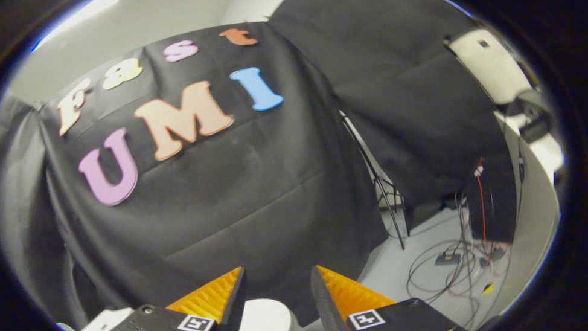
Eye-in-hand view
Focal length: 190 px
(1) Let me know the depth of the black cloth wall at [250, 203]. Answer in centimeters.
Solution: about 67.0 centimetres
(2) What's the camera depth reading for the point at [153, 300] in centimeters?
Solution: about 42.7 centimetres
